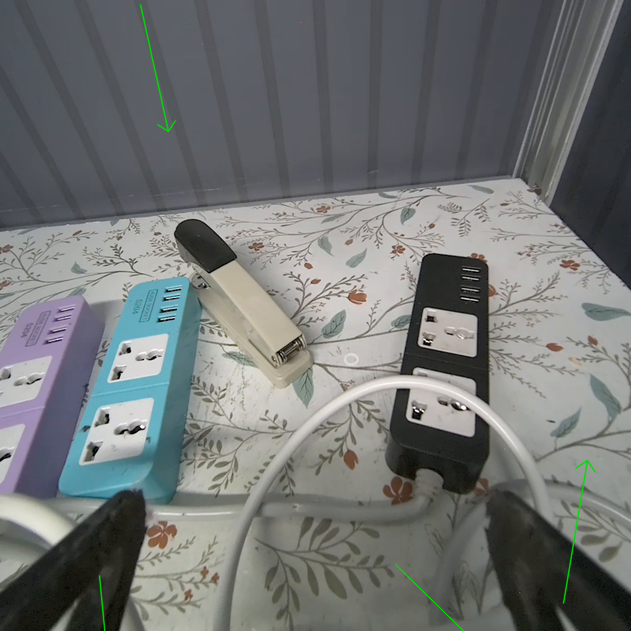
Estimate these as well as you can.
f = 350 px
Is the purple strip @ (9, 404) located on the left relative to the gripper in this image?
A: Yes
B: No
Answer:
A
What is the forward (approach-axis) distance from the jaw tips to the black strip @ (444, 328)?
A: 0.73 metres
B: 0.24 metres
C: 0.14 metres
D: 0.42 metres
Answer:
C
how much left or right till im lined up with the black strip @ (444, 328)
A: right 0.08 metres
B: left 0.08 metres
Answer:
A
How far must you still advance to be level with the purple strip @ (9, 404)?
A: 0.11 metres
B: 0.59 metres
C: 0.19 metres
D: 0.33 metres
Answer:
A
